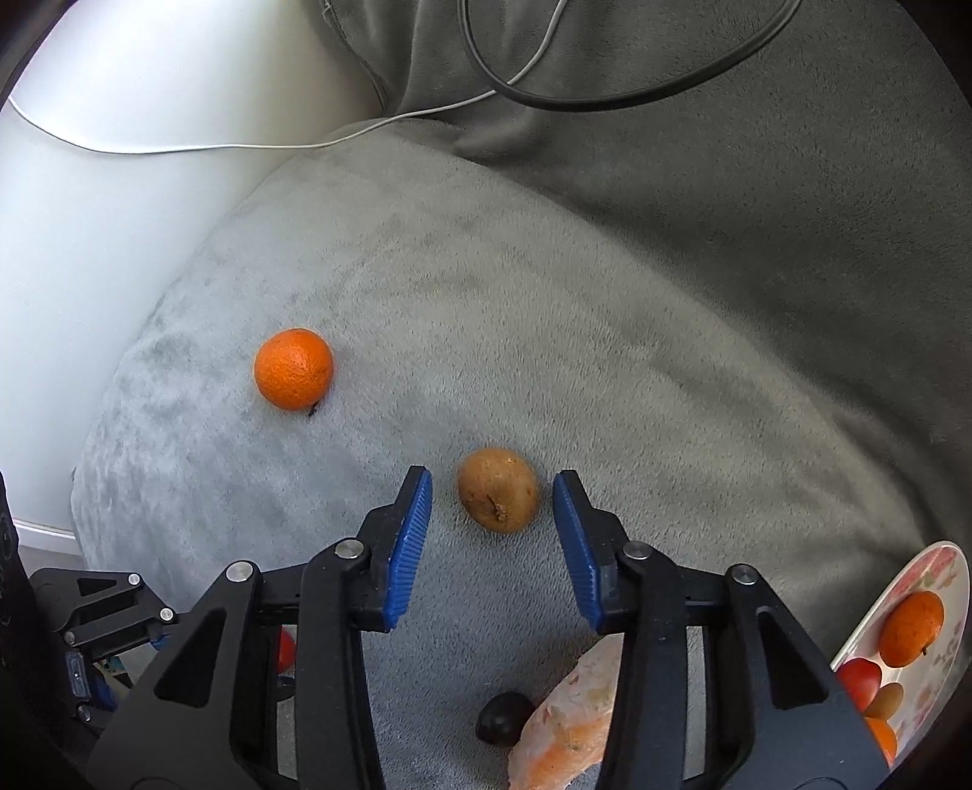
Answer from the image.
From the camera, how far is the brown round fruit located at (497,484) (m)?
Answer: The depth is 0.114 meters.
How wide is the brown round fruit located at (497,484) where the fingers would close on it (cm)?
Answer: It measures about 2.5 centimeters.
